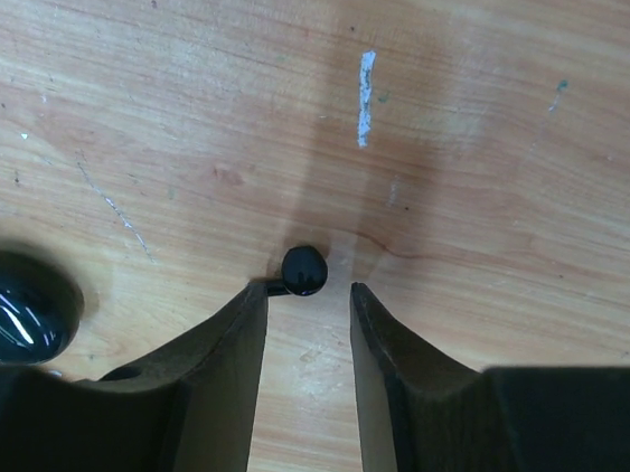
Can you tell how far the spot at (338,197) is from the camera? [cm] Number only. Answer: 13.6
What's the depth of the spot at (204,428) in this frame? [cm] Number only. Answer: 7.2
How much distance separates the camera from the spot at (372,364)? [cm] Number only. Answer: 8.7
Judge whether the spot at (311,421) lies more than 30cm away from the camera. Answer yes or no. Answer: no
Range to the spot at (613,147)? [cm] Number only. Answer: 11.8
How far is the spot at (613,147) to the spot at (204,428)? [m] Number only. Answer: 0.125
